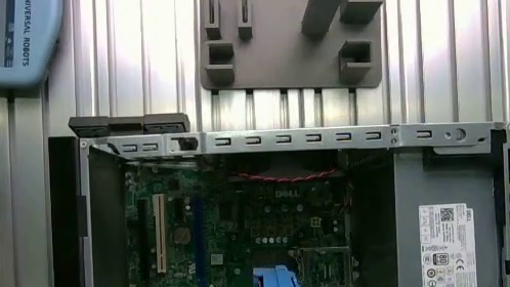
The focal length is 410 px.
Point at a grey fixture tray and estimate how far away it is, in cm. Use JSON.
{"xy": [302, 29], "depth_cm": 45.9}
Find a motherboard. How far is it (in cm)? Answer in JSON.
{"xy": [205, 226], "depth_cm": 45.0}
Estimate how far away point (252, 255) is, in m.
0.45
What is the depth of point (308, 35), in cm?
46.6
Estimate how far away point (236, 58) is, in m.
0.46
